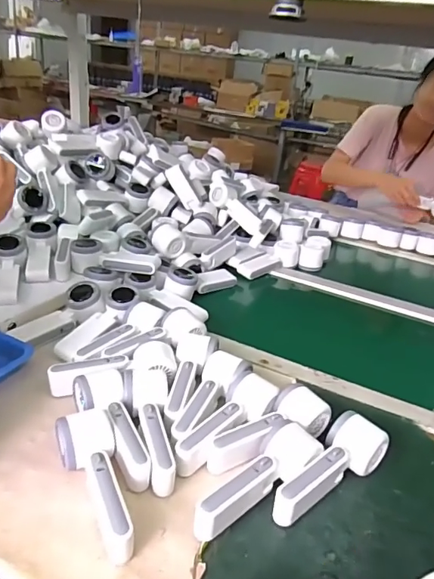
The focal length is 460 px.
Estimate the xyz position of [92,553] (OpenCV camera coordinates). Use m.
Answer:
(-0.116, 0.245, 0.428)

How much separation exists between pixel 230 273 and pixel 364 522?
0.56 m

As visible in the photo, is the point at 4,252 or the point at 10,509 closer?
the point at 10,509

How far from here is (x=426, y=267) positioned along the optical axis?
1305mm

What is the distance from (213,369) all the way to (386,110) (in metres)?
1.41

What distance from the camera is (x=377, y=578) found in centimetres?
44.6

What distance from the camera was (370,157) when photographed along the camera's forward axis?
1.72 m

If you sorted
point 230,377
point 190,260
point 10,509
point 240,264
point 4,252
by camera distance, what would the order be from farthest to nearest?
point 240,264 > point 190,260 > point 4,252 > point 230,377 > point 10,509

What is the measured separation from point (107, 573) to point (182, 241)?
632mm

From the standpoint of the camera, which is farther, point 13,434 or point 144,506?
point 13,434

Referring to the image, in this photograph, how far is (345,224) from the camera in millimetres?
1319

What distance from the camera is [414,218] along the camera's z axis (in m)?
1.63

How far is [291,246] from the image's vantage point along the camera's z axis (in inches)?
42.67

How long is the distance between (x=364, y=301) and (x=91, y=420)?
72.0cm

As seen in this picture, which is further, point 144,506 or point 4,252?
point 4,252

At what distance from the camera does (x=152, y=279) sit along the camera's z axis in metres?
0.86

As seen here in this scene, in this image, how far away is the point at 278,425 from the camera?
53.2 centimetres

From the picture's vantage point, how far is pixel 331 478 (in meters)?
0.52

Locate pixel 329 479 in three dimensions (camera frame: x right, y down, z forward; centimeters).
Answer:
(12.5, 21.2, 51.4)

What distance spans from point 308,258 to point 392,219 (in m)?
0.75

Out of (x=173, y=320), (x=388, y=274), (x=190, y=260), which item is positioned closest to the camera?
(x=173, y=320)

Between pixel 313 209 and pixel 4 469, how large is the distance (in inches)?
43.36

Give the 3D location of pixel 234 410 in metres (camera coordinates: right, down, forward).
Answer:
(0.021, 0.147, 0.558)
